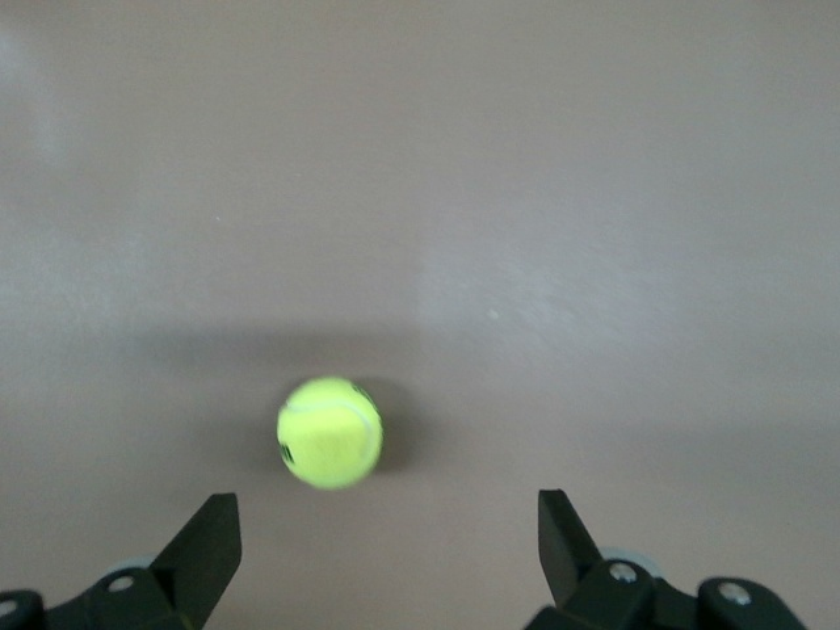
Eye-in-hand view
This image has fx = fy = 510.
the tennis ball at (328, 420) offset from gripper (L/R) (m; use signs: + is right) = -0.044
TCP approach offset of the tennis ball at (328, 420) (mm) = 139
